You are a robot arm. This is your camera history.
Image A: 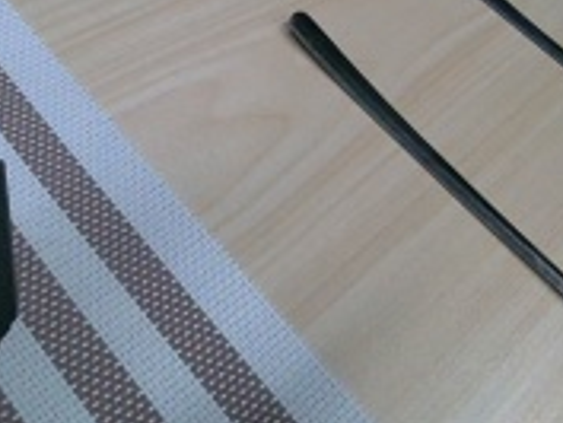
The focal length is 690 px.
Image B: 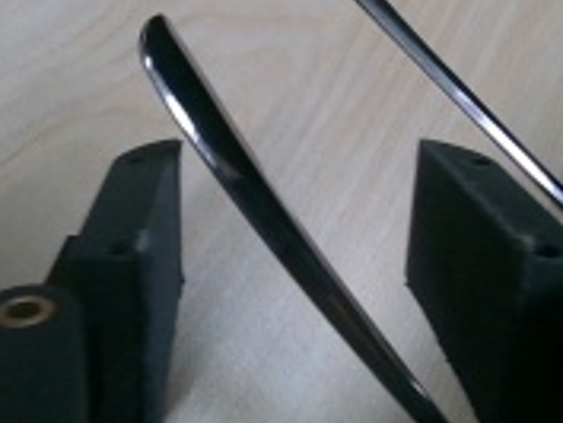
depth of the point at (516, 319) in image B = 7.9 centimeters.
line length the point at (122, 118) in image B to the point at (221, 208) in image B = 2.9 centimeters.
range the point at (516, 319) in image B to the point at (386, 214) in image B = 9.3 centimeters.
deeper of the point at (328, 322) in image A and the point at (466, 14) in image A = The point at (466, 14) in image A.
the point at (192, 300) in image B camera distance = 14.0 centimeters.
